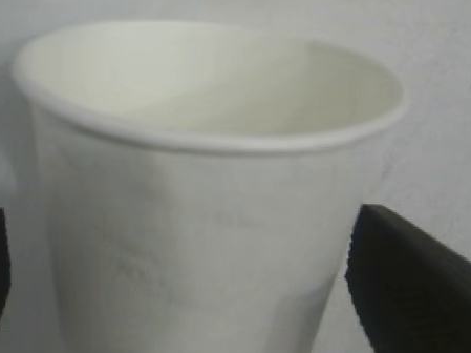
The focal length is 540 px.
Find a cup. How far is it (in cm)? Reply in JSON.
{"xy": [210, 152], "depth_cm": 7.0}
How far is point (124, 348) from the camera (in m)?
0.090
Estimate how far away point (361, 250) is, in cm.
11.7
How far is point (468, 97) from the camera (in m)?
0.134
